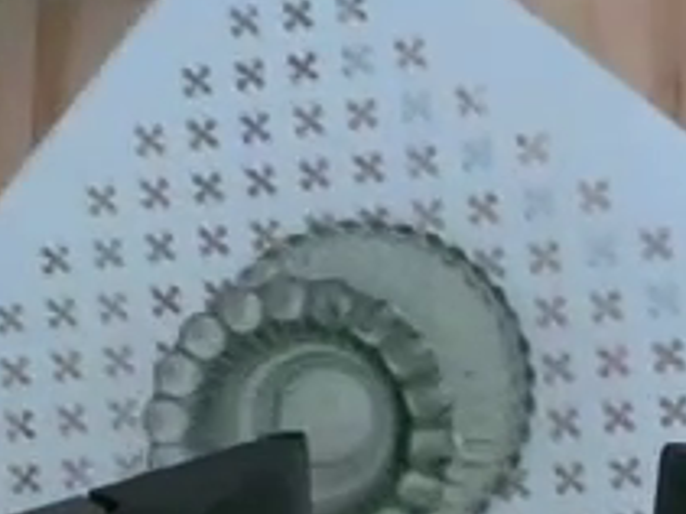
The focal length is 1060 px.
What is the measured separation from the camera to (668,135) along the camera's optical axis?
0.699 ft

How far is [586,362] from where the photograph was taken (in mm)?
212

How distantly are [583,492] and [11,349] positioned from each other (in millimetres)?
123

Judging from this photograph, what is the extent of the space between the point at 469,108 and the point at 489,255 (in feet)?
0.100

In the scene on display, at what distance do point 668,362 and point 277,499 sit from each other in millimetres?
139

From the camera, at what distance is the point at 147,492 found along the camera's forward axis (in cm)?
7.9

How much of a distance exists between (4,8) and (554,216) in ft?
0.848

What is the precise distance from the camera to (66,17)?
0.393m

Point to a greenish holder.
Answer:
[339,392]

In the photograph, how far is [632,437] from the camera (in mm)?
209

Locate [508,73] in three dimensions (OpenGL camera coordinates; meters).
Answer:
(0.034, 0.038, -0.218)

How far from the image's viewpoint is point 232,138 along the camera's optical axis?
0.224 m

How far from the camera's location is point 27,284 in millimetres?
226

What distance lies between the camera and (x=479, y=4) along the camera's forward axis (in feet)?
0.721

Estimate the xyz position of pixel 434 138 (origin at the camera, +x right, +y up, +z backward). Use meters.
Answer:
(0.019, 0.024, -0.219)
